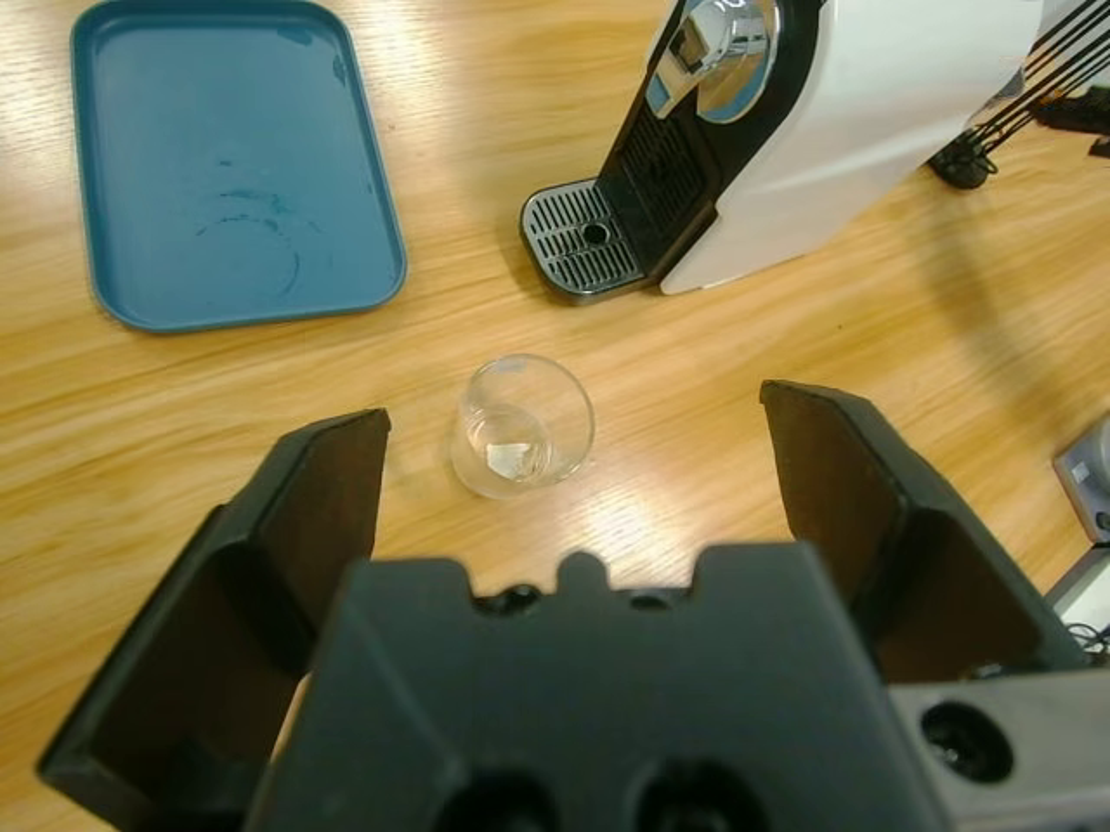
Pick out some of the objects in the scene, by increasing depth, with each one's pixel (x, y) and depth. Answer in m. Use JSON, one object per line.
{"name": "white coffee machine", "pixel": [753, 130], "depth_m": 0.254}
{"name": "blue tray", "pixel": [231, 165], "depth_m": 0.324}
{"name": "clear glass cup", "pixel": [524, 422], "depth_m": 0.341}

